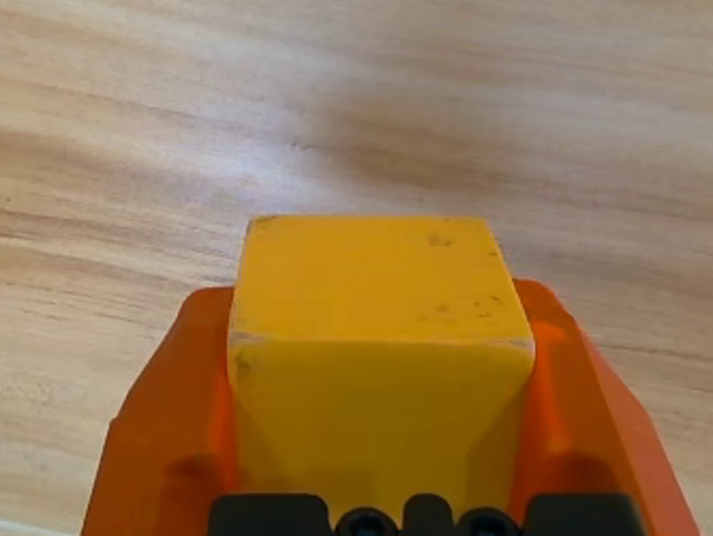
**Question:** Tell me the distance from the viewpoint to the yellow cube at (x=380, y=352). No need to be exact.
**Answer:** The depth is 11 cm.

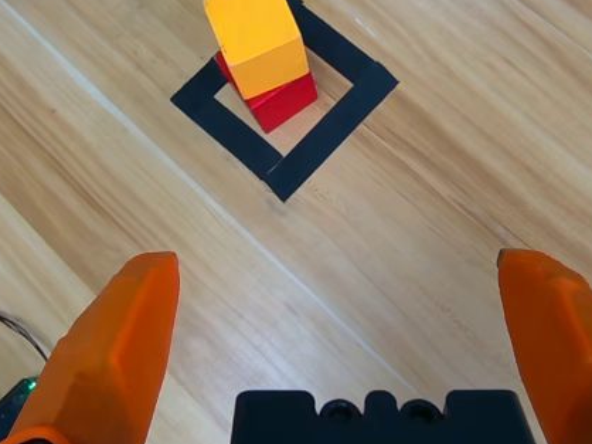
**Question:** Tell me the distance from the viewpoint to the tape rectangle at (x=317, y=143). No need to be exact.
**Answer:** The depth is 34 cm.

